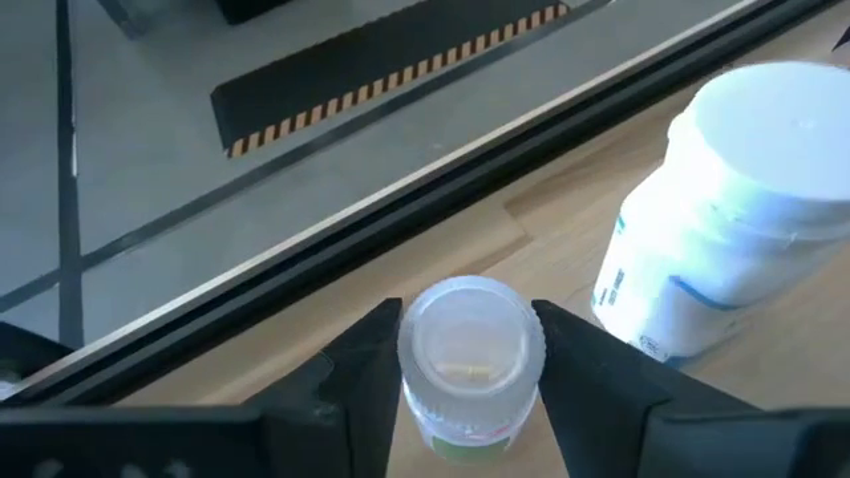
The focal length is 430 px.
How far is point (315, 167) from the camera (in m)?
1.525
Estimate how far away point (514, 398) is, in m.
0.086
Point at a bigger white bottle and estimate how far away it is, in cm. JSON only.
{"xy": [724, 211], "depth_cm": 8.1}
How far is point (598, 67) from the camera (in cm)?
157.3
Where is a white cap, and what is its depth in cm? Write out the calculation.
Pixel: (468, 352)
Endpoints: (471, 276), (471, 428)
Size in pixels = 428 - 276 = 152 px
Physical size ≈ 3.1 cm
Distance from the camera = focal length * physical size / size in pixels = 430 * 3.1 / 152 = 8.8 cm
